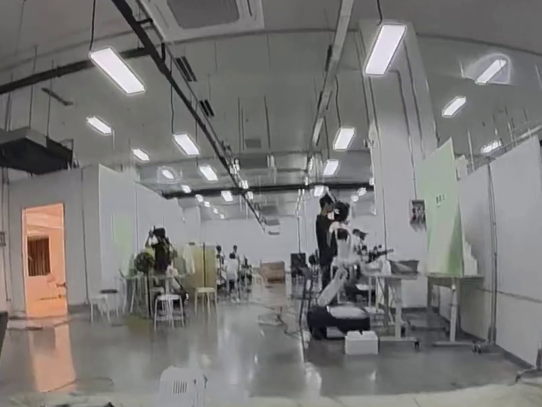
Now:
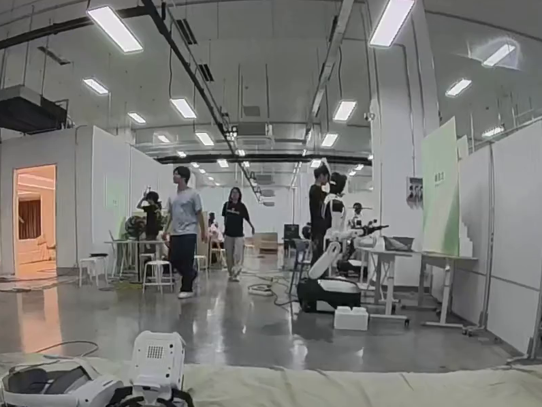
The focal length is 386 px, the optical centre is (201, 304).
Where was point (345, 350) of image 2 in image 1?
[358, 375]
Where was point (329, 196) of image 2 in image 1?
[334, 224]
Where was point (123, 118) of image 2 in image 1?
[127, 155]
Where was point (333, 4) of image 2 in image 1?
[327, 34]
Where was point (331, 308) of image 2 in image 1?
[342, 334]
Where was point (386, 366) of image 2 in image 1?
[397, 388]
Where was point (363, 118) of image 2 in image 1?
[362, 144]
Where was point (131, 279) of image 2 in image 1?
[142, 314]
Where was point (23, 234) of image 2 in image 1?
[33, 272]
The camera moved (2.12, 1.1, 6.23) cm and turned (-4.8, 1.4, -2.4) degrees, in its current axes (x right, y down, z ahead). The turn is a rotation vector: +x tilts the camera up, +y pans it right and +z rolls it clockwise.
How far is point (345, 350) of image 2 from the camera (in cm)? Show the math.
Same point in image 1: (358, 375)
Lens distortion: too large to triangulate
Estimated depth ≈ 284.1 cm
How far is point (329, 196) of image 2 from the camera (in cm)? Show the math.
Same point in image 1: (334, 224)
Lens distortion: too large to triangulate
Estimated depth ≈ 396.5 cm
